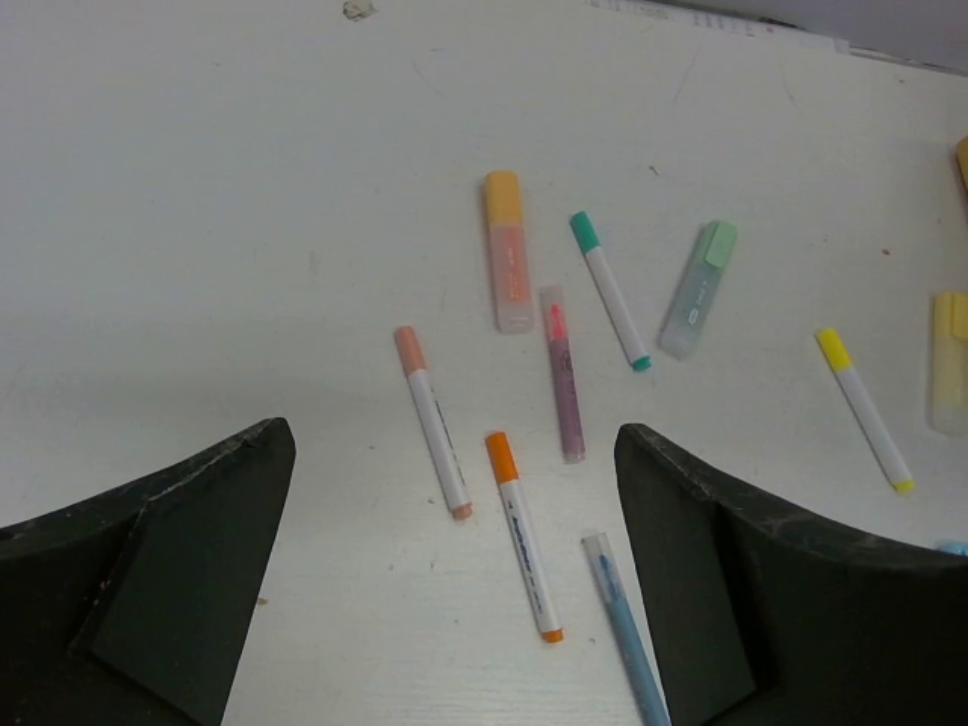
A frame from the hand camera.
the green highlighter at pixel (714, 248) depth estimate:
17.0 inches
the teal pen at pixel (596, 545) along-axis distance ahead of gripper:
2.5 inches
jaw tip to the purple highlighter at pixel (552, 301) distance:
10.5 inches
